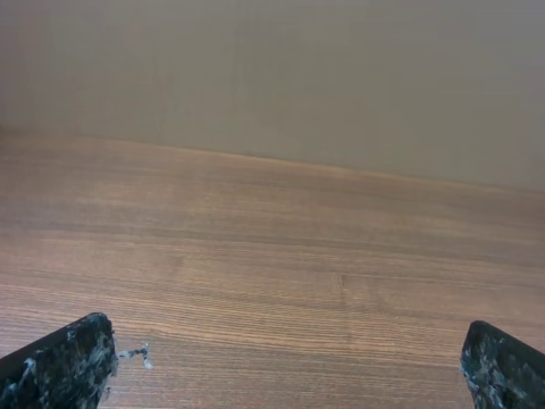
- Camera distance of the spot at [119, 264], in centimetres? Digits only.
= 36.4
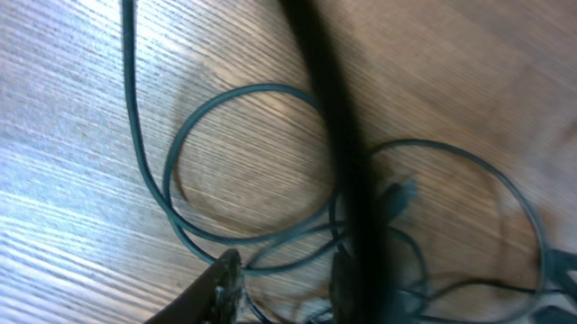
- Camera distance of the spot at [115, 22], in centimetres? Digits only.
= 14.1
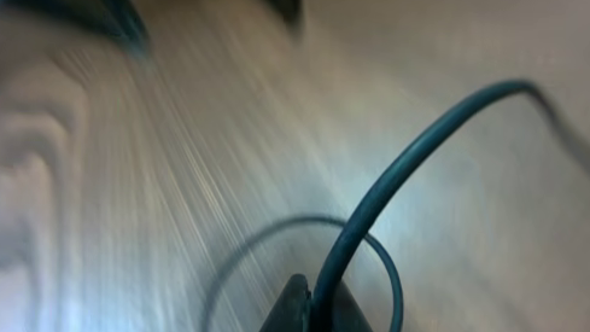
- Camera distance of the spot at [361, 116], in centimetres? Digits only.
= 34.3
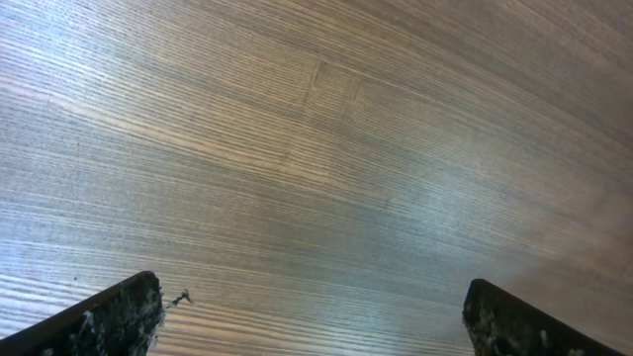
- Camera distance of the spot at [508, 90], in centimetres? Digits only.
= 30.4
